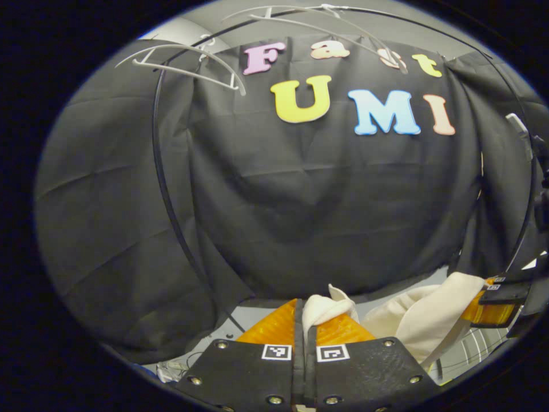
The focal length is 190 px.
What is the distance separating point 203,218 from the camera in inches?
35.02

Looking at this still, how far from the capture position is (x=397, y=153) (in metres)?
0.62

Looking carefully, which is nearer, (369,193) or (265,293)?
(369,193)

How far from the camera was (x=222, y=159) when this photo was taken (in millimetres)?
821

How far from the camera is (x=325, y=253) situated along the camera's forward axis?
0.77 m

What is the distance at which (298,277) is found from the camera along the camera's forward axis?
825mm

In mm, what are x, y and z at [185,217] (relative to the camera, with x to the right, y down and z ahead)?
(-442, 63, 825)

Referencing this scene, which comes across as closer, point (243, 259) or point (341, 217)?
point (341, 217)

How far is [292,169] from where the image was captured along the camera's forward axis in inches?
29.66

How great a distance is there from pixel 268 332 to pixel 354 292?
0.90 m

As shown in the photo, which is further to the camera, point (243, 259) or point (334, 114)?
point (243, 259)

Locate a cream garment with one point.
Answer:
[425,320]

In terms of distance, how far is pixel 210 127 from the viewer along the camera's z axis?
804mm

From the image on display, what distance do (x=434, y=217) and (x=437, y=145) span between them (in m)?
0.39

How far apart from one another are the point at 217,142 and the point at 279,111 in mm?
338

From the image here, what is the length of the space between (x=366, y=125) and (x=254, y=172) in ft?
1.80

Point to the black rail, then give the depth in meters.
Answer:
[160, 171], 0.354 meters

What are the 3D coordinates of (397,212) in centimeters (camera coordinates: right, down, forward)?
(51.6, 3.2, 64.7)

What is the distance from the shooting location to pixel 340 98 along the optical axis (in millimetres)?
677
